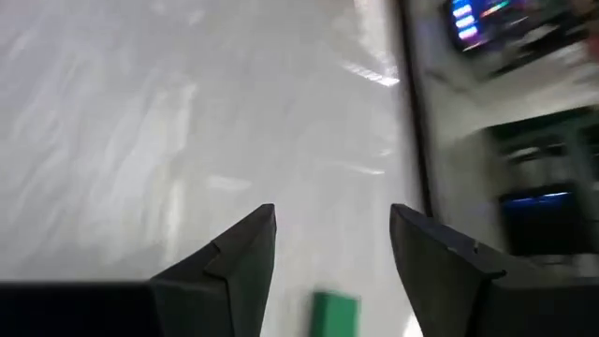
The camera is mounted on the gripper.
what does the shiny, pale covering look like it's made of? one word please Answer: plastic
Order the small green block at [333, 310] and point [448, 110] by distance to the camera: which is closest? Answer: small green block at [333, 310]
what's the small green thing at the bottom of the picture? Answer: it looks like a green block.
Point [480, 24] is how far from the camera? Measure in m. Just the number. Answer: 2.65
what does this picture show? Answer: a dark two-fingered gripper is over a shiny pale surface with something small and green below it, and there's blurry gear with glowing lights off to the right.
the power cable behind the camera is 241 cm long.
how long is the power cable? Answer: the power cable is 241 cm long.
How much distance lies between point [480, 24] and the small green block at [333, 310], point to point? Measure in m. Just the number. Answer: 3.22
